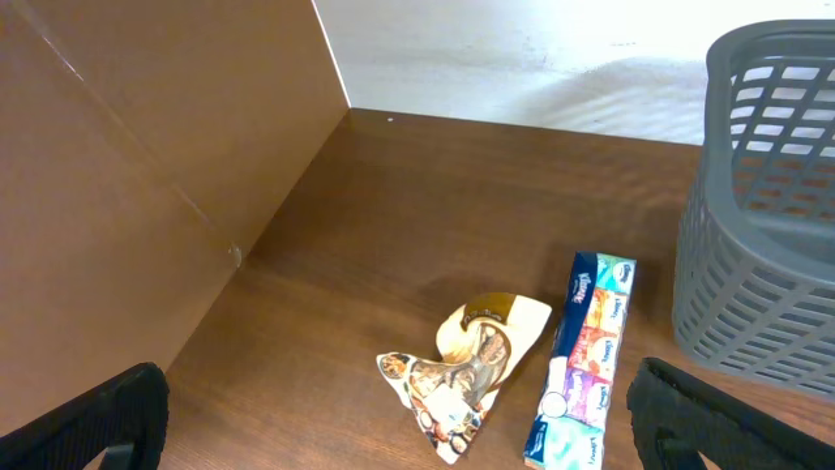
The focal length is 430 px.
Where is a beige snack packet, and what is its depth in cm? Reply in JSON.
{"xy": [488, 333], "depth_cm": 52.1}
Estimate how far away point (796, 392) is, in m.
0.458
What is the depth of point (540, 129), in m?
0.779
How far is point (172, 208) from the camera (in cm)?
58.1
